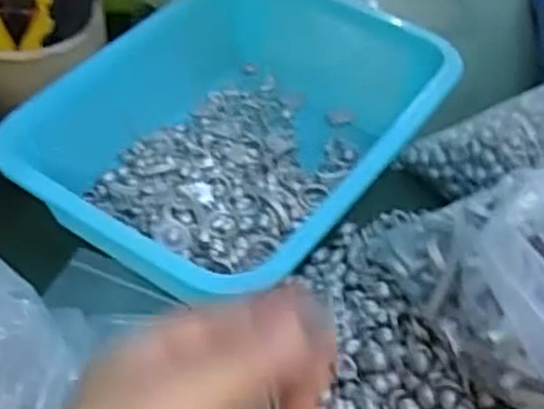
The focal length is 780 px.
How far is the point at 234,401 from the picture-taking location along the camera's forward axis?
0.24 meters

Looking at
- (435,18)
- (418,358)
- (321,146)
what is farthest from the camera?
(435,18)

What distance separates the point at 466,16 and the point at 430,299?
377 mm

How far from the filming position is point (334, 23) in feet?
1.87

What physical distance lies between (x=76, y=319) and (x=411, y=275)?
0.18 m

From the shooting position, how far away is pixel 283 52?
0.59 metres

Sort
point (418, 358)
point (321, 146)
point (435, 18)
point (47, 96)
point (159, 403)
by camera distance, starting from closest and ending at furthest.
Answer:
point (159, 403) < point (418, 358) < point (47, 96) < point (321, 146) < point (435, 18)

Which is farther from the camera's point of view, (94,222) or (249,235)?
(249,235)

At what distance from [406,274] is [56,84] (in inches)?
9.37

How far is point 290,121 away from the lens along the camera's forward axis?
55.7 cm

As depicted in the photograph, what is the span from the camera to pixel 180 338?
27.4cm

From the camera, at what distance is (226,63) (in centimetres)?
58.6

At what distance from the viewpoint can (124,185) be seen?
502 mm

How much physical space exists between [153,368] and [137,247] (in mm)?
142

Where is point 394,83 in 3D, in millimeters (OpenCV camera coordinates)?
(87, -86, 564)

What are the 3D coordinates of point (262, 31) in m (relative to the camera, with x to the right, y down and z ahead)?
(-0.007, -0.129, 0.582)

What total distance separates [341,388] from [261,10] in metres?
0.30

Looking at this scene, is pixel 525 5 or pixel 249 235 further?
pixel 525 5

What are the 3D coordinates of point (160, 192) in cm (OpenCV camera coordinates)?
(-7.2, -0.8, 50.2)

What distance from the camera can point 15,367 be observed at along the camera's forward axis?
1.250 feet

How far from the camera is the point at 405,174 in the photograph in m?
0.54

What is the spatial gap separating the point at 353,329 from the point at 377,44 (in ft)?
0.79

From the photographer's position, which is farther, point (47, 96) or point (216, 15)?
point (216, 15)
